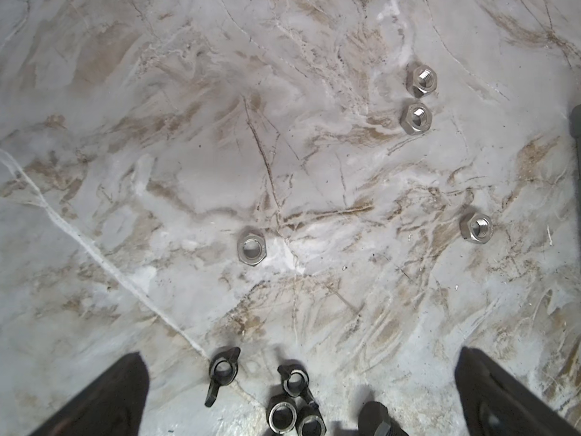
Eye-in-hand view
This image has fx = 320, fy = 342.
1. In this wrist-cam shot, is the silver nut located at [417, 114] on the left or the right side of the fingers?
I'd say right.
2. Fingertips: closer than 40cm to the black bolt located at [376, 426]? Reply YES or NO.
YES
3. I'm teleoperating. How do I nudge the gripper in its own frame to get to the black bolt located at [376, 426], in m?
Move the gripper 0.054m to the right, 0.155m down and 0.072m forward.
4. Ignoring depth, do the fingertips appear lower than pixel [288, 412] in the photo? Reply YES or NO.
NO.
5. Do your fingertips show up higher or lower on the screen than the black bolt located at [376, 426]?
The fingertips are higher in the image.
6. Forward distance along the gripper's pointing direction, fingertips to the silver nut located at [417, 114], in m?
Close to 0.224m.
